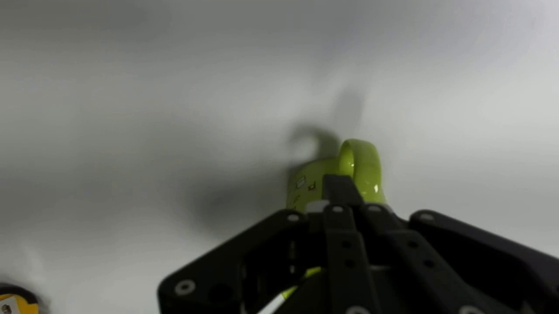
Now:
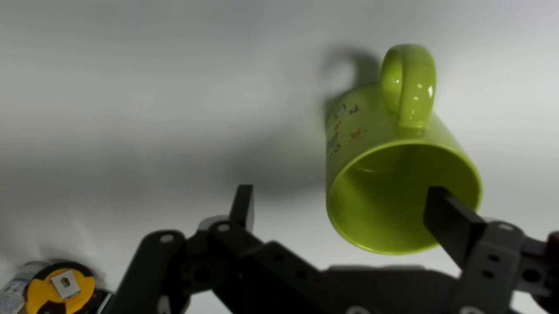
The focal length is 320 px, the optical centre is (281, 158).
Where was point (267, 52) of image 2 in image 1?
[240, 120]
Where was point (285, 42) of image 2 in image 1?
[257, 113]
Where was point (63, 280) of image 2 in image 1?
[4, 307]
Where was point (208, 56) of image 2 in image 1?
[184, 115]
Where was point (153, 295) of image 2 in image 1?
on the gripper
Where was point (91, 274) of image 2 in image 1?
[36, 300]
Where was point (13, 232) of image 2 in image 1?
out of view
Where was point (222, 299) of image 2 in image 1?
on the gripper
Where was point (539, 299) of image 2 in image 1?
on the gripper
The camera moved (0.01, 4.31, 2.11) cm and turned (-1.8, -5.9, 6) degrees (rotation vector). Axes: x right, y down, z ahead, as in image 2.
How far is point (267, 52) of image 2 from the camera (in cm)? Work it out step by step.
Same point in image 1: (240, 120)
Lens distortion: small
Without the rotation = (240, 120) rotated by (1.8, 5.9, -6) degrees = (269, 113)
Parallax in y = 113 - 52 = 61 px
Pixels from centre = 113 - 158 = -45 px
Depth = (focal length * move down - pixels from centre * move ahead) / parallax = (320 * 4.31 - (-45) * 2.11) / 61 = (1379.2 - (-94.95)) / 61 = 1474.15 / 61 = 24.2 cm
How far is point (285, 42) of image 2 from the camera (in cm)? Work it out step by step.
Same point in image 1: (257, 113)
Lens distortion: small
Without the rotation = (257, 113) rotated by (1.8, 5.9, -6) degrees = (285, 104)
Parallax in y = 104 - 42 = 62 px
Pixels from centre = 104 - 158 = -54 px
Depth = (focal length * move down - pixels from centre * move ahead) / parallax = (320 * 4.31 - (-54) * 2.11) / 62 = (1379.2 - (-113.94)) / 62 = 1493.14 / 62 = 24.1 cm
